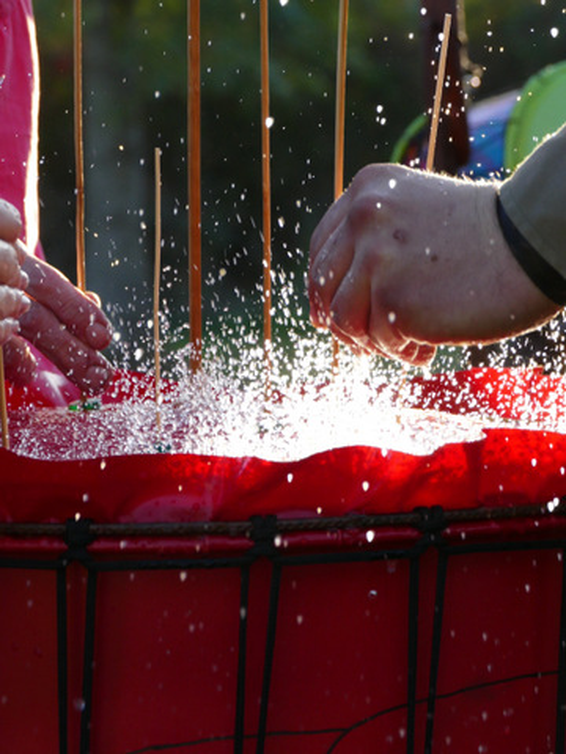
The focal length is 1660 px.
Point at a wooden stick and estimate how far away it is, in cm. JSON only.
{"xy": [431, 145], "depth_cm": 93.2}
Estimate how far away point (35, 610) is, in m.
0.766
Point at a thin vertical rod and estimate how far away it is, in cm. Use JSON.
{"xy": [158, 285], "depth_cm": 91.1}
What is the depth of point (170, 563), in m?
0.754
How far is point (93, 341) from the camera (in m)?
1.032
